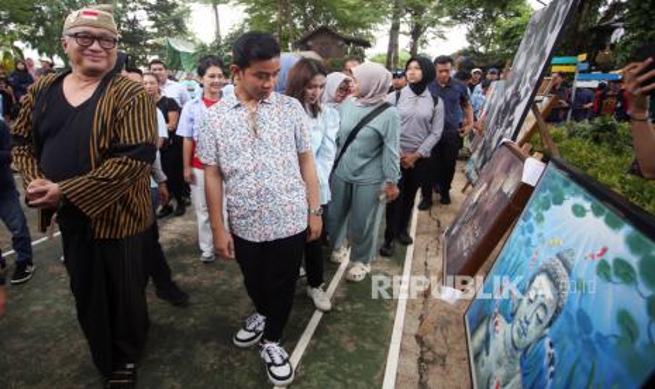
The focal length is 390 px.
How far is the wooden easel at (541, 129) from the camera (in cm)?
230.8
